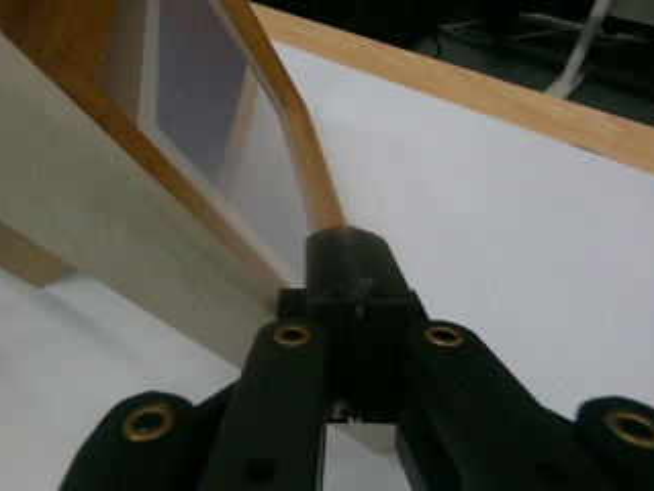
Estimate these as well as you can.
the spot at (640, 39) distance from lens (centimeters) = 157.5
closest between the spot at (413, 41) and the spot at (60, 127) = spot at (60, 127)
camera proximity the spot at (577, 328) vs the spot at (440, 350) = spot at (440, 350)
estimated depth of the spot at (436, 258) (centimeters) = 26.0
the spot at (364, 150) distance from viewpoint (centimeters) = 32.4
